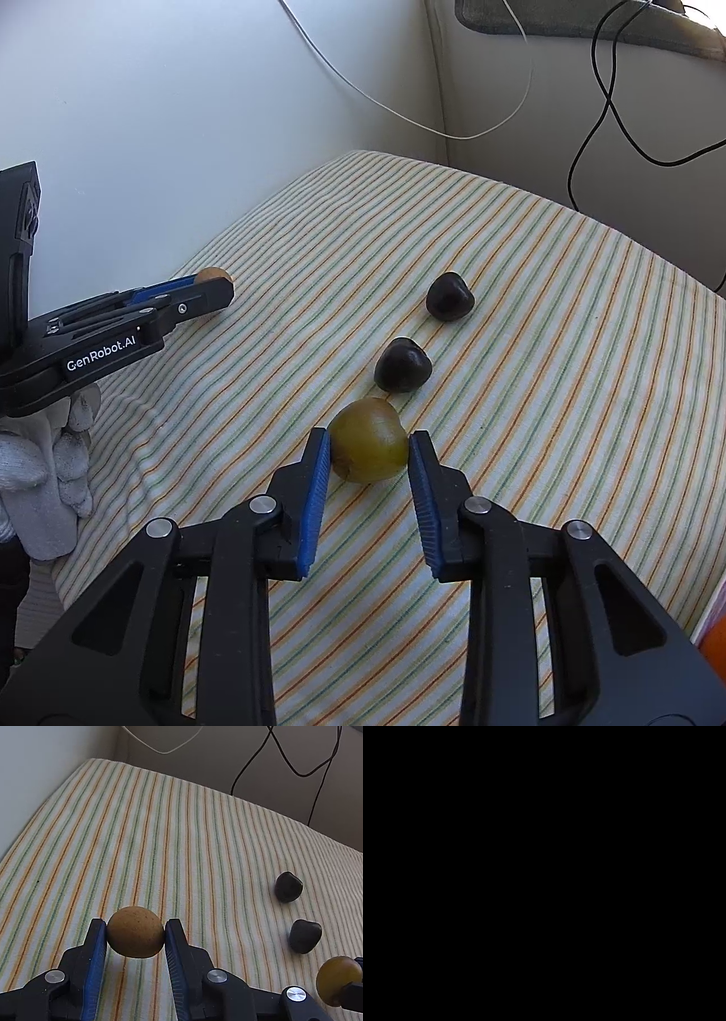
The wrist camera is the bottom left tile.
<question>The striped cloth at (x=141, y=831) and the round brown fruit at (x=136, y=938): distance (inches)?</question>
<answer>About 4.4 inches</answer>
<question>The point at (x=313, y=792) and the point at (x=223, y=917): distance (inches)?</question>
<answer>About 17.0 inches</answer>
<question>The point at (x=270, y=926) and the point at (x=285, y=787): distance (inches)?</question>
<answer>About 14.9 inches</answer>
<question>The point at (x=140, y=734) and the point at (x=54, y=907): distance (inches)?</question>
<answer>About 14.9 inches</answer>
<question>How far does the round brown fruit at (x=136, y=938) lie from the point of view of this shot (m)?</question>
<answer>About 0.114 meters</answer>
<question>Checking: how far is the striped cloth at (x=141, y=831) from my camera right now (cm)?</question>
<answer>About 20.6 centimeters</answer>
